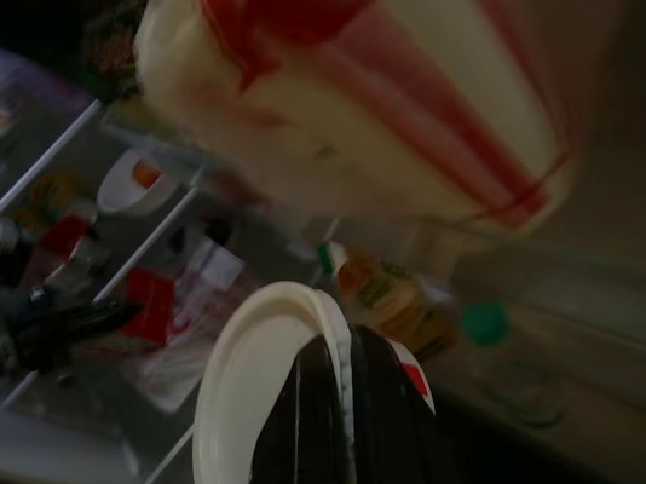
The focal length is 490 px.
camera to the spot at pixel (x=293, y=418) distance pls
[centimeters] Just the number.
7.9
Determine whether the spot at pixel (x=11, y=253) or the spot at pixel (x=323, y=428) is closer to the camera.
spot at pixel (x=323, y=428)
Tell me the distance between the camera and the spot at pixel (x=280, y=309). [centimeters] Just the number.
14.2
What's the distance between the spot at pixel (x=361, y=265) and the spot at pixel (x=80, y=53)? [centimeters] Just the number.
27.4
